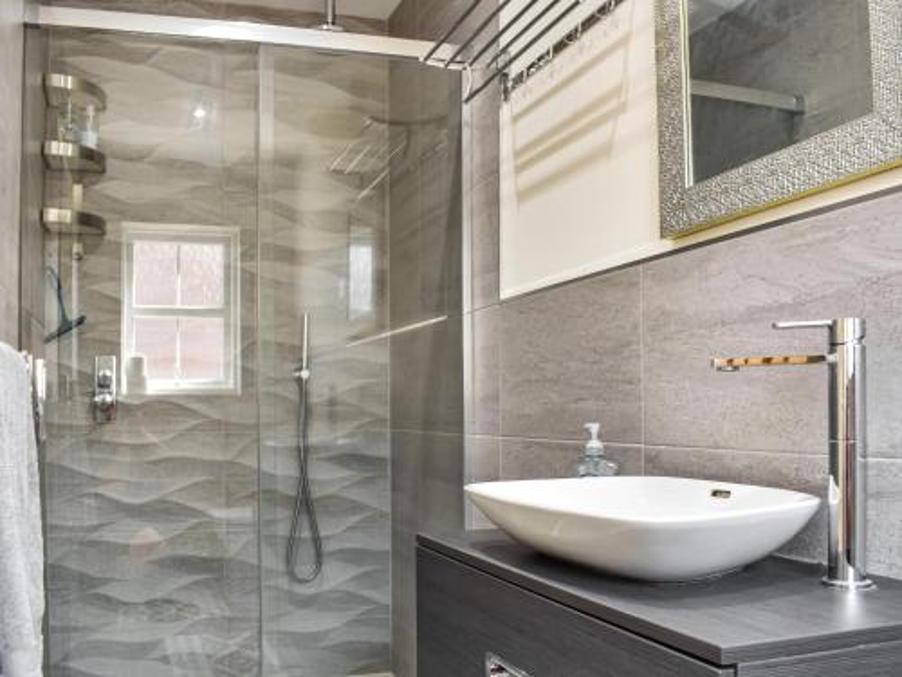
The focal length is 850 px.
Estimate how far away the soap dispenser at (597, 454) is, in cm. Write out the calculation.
Endpoints: (596, 422), (596, 476)
Actual size ≈ 10.5 cm
Size in pixels = 476 - 422 = 54 px
Distance from the camera = focal length × actual size / size in pixels = 850 × 10.5 / 54 = 165.3 cm
